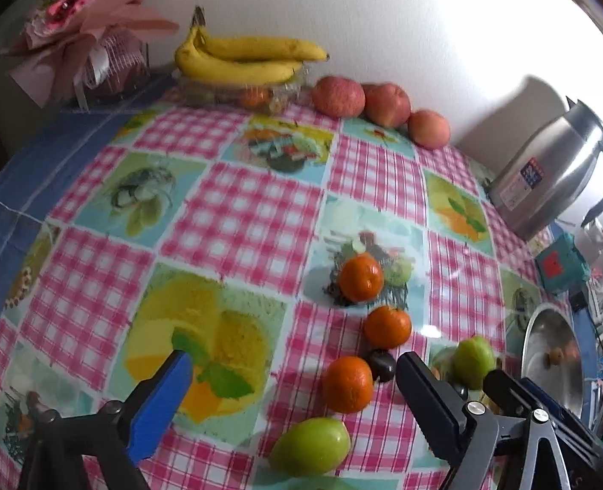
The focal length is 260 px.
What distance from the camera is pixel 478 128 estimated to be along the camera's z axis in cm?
37.0

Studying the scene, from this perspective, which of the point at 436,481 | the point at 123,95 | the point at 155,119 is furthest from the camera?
the point at 123,95

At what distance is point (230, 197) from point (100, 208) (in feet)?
0.46

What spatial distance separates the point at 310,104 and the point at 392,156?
0.16 meters

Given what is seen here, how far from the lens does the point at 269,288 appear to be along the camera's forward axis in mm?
200

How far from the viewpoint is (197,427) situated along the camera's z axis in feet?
0.44

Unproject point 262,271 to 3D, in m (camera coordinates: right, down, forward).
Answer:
(-0.031, 0.021, 0.207)

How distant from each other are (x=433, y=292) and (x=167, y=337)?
0.24m

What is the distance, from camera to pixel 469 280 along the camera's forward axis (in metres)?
0.25

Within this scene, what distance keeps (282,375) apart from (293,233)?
4.71 inches

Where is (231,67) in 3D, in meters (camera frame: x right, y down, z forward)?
(-0.088, -0.241, 0.283)

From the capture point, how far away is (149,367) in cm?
14.8

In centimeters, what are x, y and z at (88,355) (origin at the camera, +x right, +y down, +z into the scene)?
(-16.4, 7.8, 13.8)

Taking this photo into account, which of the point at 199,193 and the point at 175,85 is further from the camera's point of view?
the point at 175,85

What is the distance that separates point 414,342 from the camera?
0.650 feet

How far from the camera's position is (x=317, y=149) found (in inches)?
11.90

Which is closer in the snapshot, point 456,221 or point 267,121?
point 456,221

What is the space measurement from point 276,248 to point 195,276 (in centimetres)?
7.1

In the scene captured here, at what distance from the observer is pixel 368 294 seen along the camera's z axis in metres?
0.19

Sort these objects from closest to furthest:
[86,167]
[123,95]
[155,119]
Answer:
[86,167]
[155,119]
[123,95]

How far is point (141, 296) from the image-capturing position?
0.571 ft

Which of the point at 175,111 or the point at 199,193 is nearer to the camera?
the point at 199,193

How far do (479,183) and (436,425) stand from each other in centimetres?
44.5
